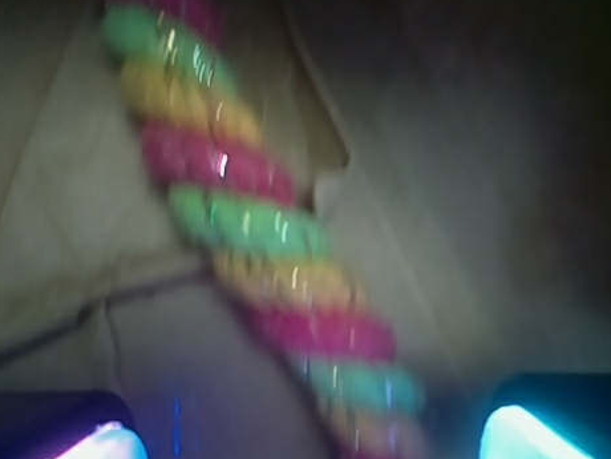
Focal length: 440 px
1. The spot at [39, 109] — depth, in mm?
77mm.
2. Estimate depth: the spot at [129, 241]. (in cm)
7.8cm.
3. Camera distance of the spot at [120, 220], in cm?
7.8cm.
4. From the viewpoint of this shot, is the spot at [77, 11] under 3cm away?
Nope.
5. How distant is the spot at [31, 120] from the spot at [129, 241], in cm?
2.8cm.
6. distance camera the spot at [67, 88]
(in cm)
7.8cm.
